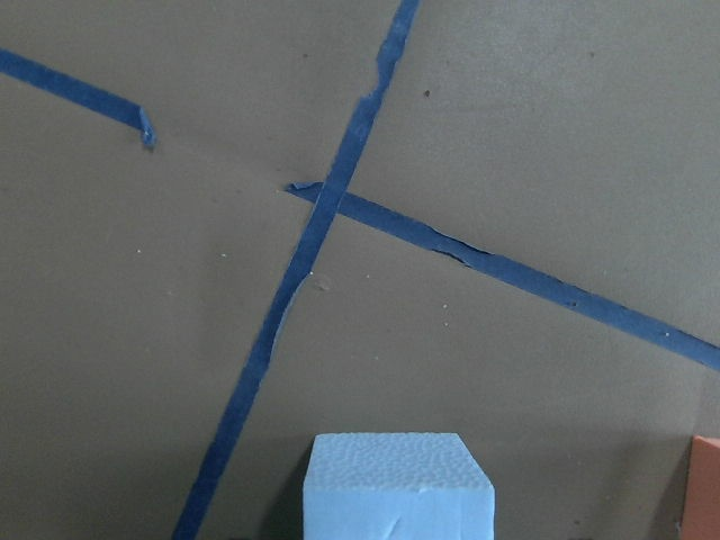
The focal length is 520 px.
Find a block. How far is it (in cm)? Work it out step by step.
Position in the image: (376, 486)
Edges: (304, 486), (492, 486)
Size in the image = 492 - 304 = 188 px
Physical size ~ 6.0 cm
Depth = focal length * physical size / size in the image = 520 * 6.0 / 188 = 16.6 cm
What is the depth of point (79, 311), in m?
0.22
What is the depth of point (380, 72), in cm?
22.4
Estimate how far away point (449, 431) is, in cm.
22.0
